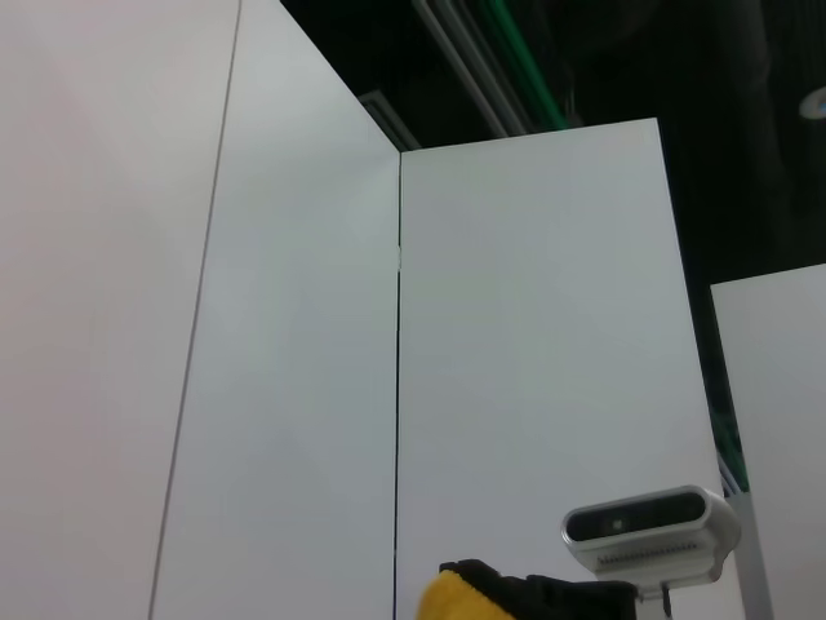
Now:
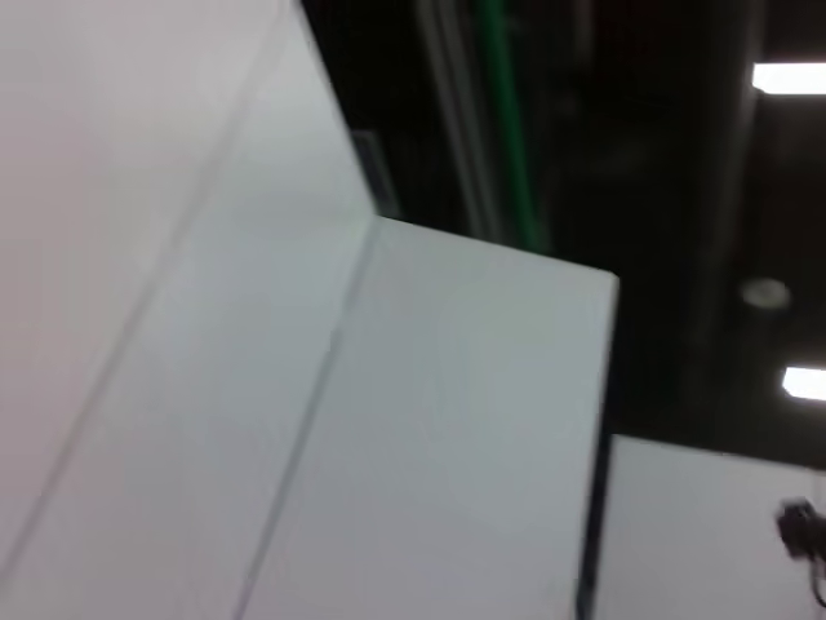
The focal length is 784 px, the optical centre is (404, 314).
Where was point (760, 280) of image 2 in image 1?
[816, 91]
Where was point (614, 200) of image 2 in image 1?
[637, 63]
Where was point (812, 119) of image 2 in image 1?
out of view
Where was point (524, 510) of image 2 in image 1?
[643, 377]
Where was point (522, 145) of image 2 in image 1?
[523, 42]
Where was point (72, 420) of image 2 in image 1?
[175, 420]
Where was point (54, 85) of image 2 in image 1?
[36, 107]
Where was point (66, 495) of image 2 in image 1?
[196, 491]
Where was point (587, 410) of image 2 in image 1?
[673, 259]
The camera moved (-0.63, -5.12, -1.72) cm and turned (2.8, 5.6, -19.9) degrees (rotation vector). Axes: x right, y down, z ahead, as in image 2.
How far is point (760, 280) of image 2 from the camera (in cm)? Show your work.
Match in image 1: (816, 91)
Lens distortion: small
With the camera's turn undone = (816, 91) rotated by (-2.8, -5.6, 19.9) degrees = (762, 272)
Parallax in y = 272 - 280 = -8 px, too small to triangulate
Depth ≈ 383.4 cm
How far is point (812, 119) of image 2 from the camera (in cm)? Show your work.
Match in image 1: out of view, so can't triangulate
Depth ≈ 297.9 cm
